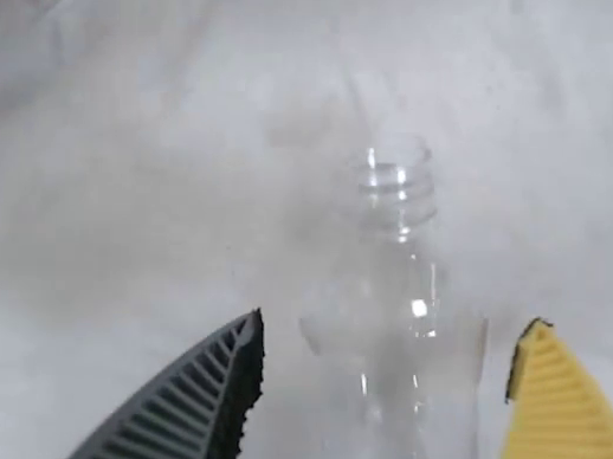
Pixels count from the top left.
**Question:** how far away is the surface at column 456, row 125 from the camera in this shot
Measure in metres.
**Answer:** 0.125 m.

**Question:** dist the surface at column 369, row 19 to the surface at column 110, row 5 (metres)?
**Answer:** 0.055 m.

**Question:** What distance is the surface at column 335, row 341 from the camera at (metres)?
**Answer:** 0.148 m.

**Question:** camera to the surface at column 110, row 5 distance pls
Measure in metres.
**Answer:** 0.115 m.

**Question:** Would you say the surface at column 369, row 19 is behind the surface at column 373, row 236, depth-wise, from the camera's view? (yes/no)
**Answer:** No.

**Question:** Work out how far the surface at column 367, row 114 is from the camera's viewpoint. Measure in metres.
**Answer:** 0.124 m.

